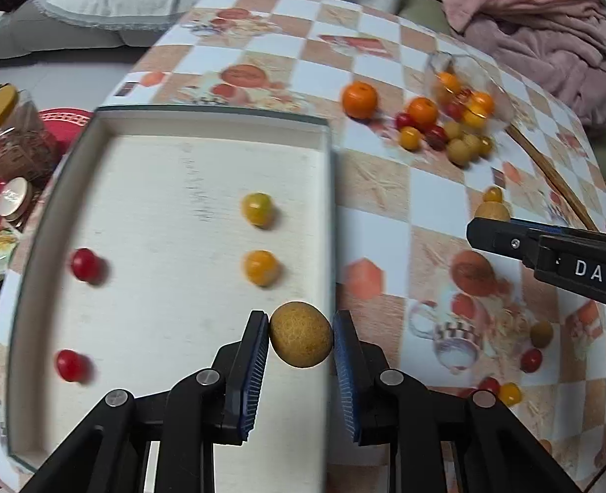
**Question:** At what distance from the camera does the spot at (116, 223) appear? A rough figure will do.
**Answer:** ~201 mm

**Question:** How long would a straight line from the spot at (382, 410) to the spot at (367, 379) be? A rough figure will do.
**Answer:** ~10 mm

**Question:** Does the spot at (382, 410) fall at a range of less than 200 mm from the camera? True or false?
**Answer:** true

